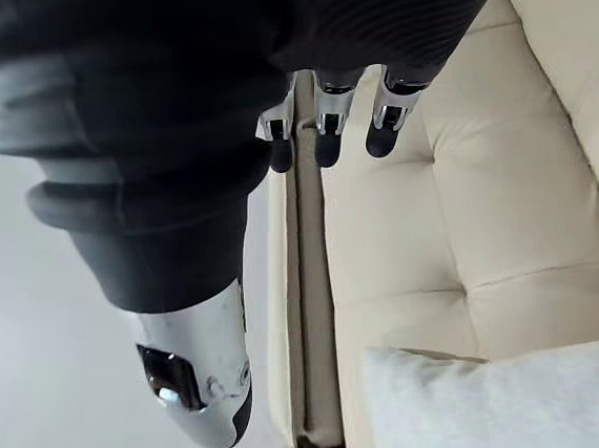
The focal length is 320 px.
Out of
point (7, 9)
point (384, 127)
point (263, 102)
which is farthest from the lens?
point (384, 127)

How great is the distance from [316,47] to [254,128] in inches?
0.83

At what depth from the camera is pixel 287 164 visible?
0.574 feet

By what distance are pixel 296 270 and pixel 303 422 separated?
10.06 inches

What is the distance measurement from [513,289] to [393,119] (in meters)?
0.340

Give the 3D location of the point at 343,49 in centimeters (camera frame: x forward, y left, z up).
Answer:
(7.0, -0.9, 3.8)

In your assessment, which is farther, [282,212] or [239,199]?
[282,212]

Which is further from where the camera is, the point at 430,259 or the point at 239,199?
the point at 430,259

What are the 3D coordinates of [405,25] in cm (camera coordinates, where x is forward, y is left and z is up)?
(6.7, -2.2, 4.1)

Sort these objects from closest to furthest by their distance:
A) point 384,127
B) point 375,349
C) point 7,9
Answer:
1. point 7,9
2. point 384,127
3. point 375,349

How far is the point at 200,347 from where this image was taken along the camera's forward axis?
69mm

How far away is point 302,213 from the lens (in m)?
0.657

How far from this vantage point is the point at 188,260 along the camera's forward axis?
0.195 feet

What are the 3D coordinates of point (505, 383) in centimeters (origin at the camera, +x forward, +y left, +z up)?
(29.9, -18.7, -14.6)

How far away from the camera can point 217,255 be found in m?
0.063

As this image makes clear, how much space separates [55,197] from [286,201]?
2.156 ft

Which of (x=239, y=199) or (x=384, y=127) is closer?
(x=239, y=199)

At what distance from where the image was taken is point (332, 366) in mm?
487

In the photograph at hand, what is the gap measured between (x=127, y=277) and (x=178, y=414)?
0.134ft

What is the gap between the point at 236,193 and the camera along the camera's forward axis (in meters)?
0.060

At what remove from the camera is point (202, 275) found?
6.2 centimetres

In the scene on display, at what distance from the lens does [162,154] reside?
5.0 cm

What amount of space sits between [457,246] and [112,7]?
19.84 inches
